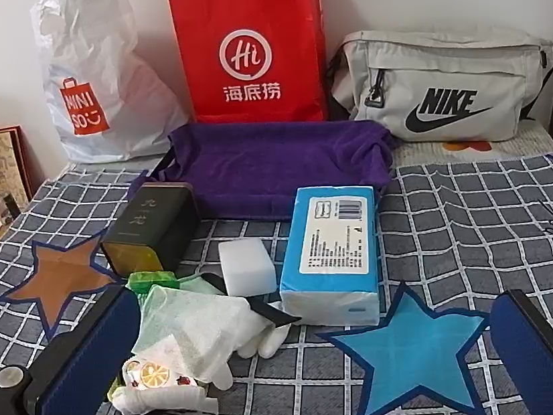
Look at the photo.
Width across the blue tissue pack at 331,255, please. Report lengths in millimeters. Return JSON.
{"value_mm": 90}
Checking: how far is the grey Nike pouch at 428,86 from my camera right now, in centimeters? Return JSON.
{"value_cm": 62.1}
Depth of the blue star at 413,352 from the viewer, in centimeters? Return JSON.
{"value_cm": 34.4}
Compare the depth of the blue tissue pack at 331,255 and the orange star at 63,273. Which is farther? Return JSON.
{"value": "orange star"}
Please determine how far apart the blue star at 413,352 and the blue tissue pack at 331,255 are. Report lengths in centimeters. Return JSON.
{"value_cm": 12.1}
